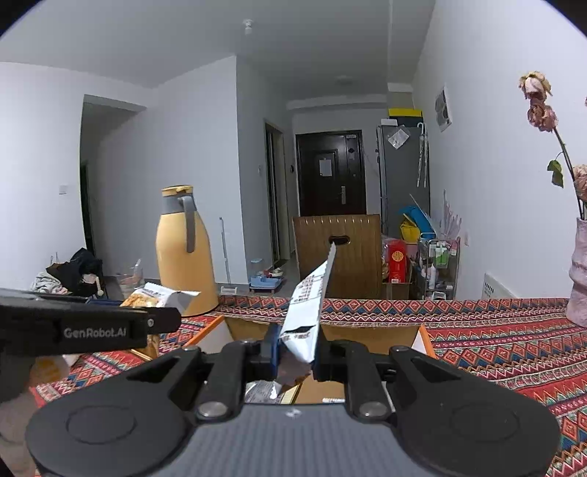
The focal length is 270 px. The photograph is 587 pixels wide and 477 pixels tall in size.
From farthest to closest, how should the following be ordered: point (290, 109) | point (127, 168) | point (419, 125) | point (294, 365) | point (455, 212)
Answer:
1. point (290, 109)
2. point (127, 168)
3. point (419, 125)
4. point (455, 212)
5. point (294, 365)

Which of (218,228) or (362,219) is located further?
(218,228)

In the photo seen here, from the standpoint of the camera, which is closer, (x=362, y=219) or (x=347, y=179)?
(x=362, y=219)

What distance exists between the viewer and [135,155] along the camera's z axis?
287.1 cm

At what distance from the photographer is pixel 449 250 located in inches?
69.07

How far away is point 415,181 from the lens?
266.0 cm

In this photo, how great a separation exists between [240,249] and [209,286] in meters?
2.276

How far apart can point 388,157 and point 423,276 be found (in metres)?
1.460

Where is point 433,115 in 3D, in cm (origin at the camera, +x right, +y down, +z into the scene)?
(130.1, -140.2, 203.4)

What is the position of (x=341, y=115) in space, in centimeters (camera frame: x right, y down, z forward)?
(80.5, -256.6, 413.6)

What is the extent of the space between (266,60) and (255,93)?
0.463m

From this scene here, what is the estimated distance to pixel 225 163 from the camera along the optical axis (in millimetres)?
2668

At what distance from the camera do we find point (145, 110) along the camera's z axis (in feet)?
8.830

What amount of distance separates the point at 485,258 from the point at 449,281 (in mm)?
602

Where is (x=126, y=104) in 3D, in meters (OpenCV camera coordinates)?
(-2.064, -1.969, 2.436)

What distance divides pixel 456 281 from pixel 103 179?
438.4cm

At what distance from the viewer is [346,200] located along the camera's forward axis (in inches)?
182.05

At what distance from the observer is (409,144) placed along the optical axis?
2562mm

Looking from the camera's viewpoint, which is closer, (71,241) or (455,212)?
(455,212)

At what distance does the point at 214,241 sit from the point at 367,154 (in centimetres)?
300.4

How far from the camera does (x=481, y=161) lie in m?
1.205

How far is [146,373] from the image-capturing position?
2.68 inches

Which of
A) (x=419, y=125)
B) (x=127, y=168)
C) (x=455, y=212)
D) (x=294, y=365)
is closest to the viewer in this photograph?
(x=294, y=365)
